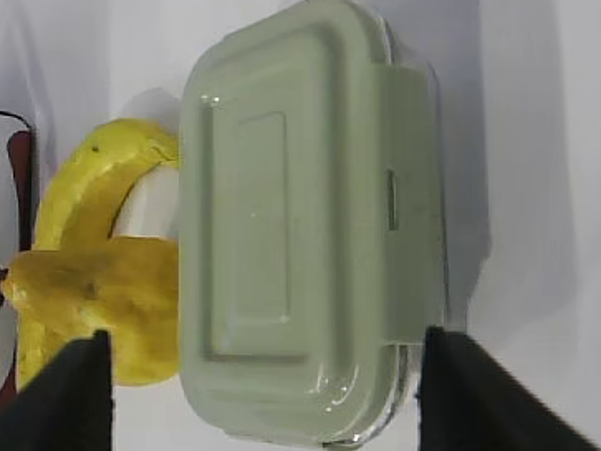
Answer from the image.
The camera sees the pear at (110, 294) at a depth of 338 mm.
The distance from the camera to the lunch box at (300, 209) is 251 mm.
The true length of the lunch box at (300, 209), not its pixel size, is 140 mm.
